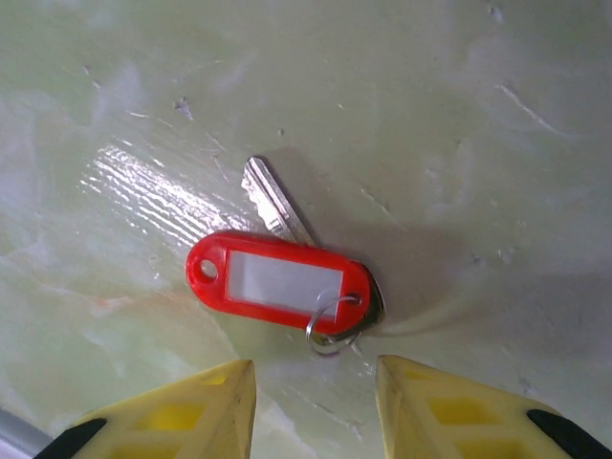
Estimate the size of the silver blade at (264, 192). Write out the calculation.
Real span ≈ 2.3 cm
Endpoints: (246, 163), (294, 241)
Span in pixels = √((294 − 246)² + (241 − 163)²) = 92 px
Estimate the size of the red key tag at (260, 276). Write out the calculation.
Real span ≈ 4.9 cm
Endpoints: (186, 261), (369, 300)
Span in pixels = √((369 − 186)² + (300 − 261)²) = 187 px
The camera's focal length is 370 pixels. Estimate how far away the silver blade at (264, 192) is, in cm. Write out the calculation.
Distance from the camera = focal length × real span ÷ span in pixels = 370 × 2.3 ÷ 92 = 9.2 cm
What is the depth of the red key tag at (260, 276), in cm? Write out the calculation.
Distance from the camera = focal length × real span ÷ span in pixels = 370 × 4.9 ÷ 187 = 9.7 cm
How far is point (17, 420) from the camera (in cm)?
12.4
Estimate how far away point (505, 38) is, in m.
0.080
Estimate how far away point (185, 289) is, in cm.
10.4
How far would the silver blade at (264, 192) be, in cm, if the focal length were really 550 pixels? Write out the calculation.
Distance from the camera = focal length × real span ÷ span in pixels = 550 × 2.3 ÷ 92 = 13.8 cm
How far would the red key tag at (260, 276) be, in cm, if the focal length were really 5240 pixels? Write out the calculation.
Distance from the camera = focal length × real span ÷ span in pixels = 5240 × 4.9 ÷ 187 = 137.3 cm
